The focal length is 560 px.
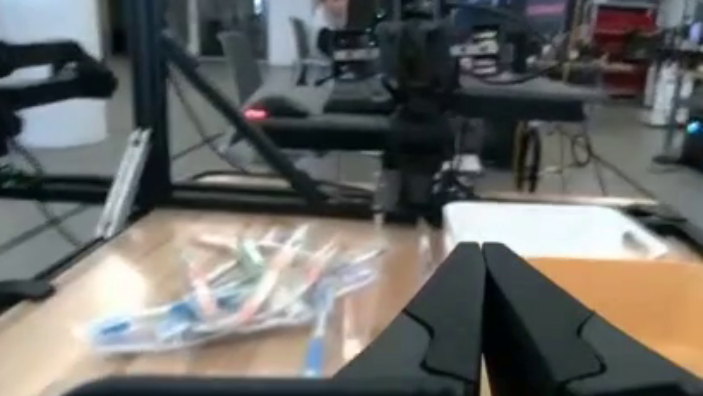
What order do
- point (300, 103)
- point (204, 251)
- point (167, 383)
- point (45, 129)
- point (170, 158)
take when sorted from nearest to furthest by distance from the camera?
point (167, 383) < point (204, 251) < point (170, 158) < point (300, 103) < point (45, 129)

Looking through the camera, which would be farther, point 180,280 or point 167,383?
point 180,280

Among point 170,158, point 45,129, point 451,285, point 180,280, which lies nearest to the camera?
point 451,285

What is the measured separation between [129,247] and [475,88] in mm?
727

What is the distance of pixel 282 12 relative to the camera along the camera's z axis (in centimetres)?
483.3

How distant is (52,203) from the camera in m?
0.829

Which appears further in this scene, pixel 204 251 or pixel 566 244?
pixel 204 251

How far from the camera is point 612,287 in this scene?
454mm

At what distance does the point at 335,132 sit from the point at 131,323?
2.349ft

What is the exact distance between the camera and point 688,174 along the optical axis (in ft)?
14.545

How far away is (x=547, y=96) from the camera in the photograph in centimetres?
114.6

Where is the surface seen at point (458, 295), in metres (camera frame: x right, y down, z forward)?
(0.015, 0.014, 0.079)

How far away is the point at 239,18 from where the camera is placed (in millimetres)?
4840

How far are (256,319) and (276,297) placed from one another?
1.11 inches

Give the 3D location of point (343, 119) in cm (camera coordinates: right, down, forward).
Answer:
(-1.2, -16.3, 115.2)

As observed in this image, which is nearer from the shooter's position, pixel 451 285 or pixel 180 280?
pixel 451 285

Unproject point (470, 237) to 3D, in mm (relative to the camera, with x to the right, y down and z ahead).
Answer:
(132, 43, 606)

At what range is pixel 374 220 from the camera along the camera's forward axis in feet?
2.499

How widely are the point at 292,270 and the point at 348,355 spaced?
12.6cm

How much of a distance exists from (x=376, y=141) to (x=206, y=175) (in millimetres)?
360

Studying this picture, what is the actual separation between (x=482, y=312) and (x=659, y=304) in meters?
0.459

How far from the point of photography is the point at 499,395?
0.087 meters

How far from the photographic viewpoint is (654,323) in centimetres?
45.7
